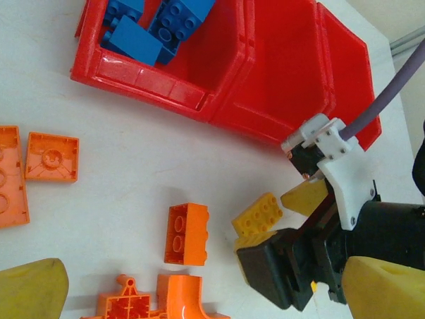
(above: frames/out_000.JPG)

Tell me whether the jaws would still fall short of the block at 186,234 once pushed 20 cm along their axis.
No.

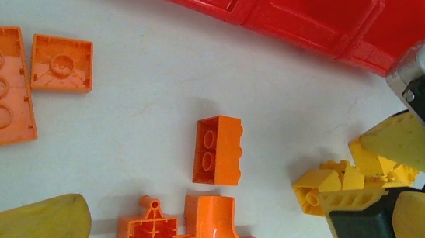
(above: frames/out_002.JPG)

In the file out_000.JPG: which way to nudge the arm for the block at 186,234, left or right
Left.

